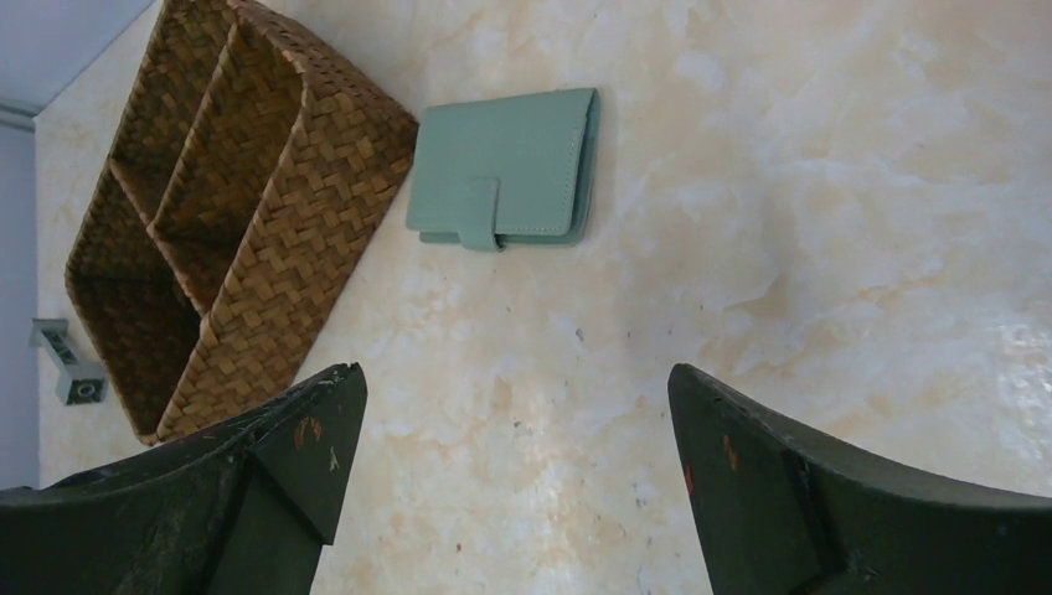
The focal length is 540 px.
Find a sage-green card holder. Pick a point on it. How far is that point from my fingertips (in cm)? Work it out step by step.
Where the fingertips would meet: pixel (511, 375), depth ≈ 14.9 cm
Sage-green card holder: pixel (505, 149), depth ≈ 27.3 cm
Forward = object depth - fingertip depth = 27.3 - 14.9 = 12.4 cm
Right of the fingertips ≈ -0.7 cm
Down from the fingertips ≈ -9.8 cm
Total distance = √(forward² + right² + down²) = √(12.4² + (-0.7)² + (-9.8)²) = 15.8 cm
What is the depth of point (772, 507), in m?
0.087
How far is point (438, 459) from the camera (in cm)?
31.1
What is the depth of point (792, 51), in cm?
22.2
